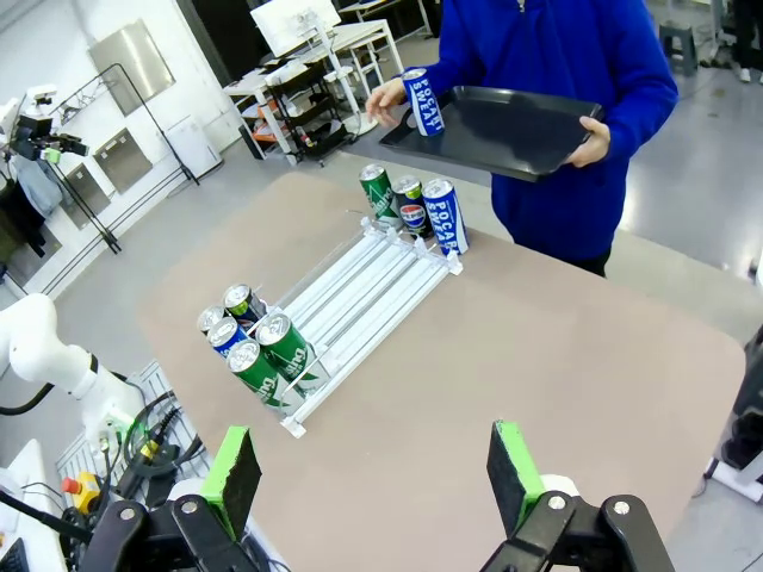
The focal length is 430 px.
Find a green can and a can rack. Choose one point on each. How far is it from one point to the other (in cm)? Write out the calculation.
Green can: at (374, 179), depth ≈ 75.1 cm
Can rack: at (353, 298), depth ≈ 74.1 cm
Gap in the image plane ≈ 21.4 cm
Depth gap = 75.1 − 74.1 = 1.0 cm
Distance = √(gap in the image plane² + depth gap²) = √(21.4² + 1.0²) = 21.4 cm
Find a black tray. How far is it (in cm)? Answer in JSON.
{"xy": [504, 131], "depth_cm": 72.7}
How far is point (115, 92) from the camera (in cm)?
324.5
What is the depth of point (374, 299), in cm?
72.6
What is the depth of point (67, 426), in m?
2.193
